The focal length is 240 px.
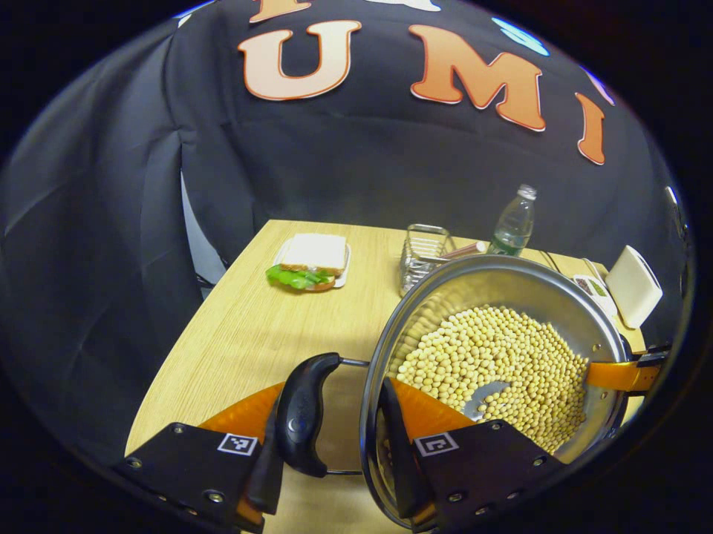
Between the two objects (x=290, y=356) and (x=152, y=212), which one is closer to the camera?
(x=290, y=356)

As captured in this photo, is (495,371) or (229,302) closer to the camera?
(495,371)

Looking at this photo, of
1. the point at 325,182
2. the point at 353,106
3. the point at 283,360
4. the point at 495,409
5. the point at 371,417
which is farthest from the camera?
the point at 325,182

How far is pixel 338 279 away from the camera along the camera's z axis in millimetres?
388

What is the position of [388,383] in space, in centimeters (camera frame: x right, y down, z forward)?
(2.0, 7.6, 12.1)

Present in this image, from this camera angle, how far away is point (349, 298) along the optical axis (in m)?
0.37

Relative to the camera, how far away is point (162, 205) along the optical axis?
471 millimetres

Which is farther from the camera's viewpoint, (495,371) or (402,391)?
(495,371)

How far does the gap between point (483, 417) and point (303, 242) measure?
1.293 ft

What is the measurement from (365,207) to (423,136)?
0.857 feet

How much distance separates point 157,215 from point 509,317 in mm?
780

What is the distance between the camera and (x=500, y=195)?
551mm

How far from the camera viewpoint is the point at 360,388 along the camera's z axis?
0.25 m

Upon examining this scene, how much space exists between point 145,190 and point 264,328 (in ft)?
1.79

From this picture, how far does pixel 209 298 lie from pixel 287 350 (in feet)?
0.59

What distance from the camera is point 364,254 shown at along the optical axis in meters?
0.48

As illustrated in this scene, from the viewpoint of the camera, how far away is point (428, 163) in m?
0.50

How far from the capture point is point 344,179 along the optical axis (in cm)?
55.4

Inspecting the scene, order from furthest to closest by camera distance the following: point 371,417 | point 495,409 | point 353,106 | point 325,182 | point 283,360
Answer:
1. point 325,182
2. point 353,106
3. point 283,360
4. point 495,409
5. point 371,417

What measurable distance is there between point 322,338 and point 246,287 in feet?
0.56

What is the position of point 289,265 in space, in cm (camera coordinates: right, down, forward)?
(-10.5, -0.4, 36.2)

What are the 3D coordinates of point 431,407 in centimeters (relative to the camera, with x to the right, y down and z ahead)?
(3.9, 7.7, 9.3)

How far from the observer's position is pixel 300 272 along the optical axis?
0.36m
